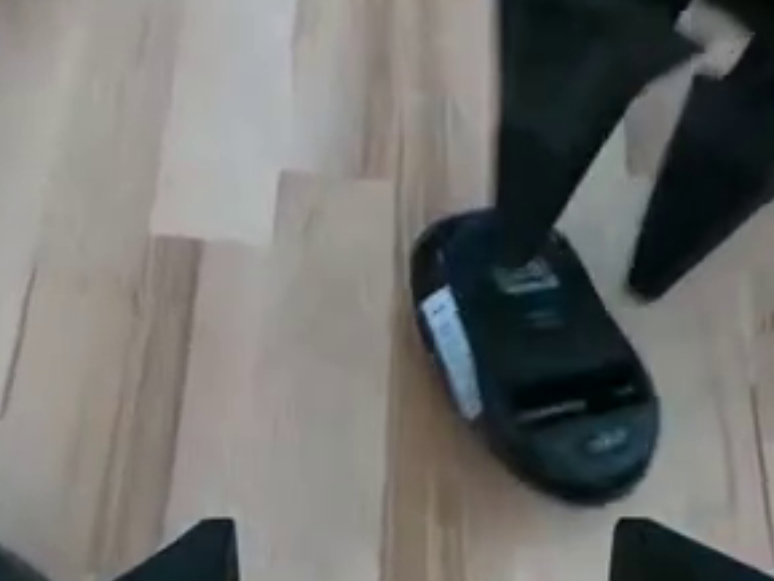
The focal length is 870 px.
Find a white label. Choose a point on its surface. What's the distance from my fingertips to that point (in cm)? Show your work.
Where the fingertips would meet: pixel (435, 567), depth ≈ 11.0 cm
White label: pixel (440, 311), depth ≈ 27.8 cm
Forward = object depth − fingertip depth = 27.8 − 11.0 = 16.8 cm
Right of the fingertips ≈ 1.7 cm
Down from the fingertips ≈ -5.2 cm
Straight-line distance = √(forward² + right² + down²) = √(16.8² + 1.7² + (-5.2)²) = 17.7 cm
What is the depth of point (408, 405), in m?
0.299
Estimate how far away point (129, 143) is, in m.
0.325
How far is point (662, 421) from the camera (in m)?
0.307
